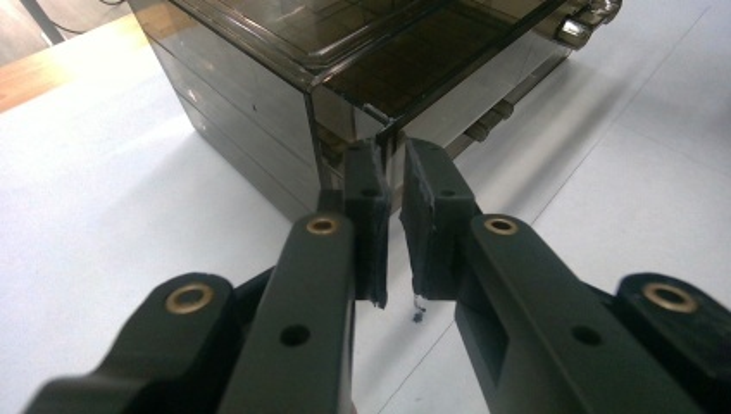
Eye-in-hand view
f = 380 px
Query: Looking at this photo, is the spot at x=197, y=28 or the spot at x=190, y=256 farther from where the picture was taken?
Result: The spot at x=190, y=256.
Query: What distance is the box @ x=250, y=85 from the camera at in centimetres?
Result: About 11.4 cm.
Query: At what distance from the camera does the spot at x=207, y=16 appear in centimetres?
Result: About 11.3 cm.
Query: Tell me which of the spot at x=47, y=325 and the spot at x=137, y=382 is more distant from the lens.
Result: The spot at x=47, y=325.
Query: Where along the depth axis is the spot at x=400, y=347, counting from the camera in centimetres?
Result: About 16.0 cm.
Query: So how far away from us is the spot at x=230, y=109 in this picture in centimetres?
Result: About 15.2 cm.
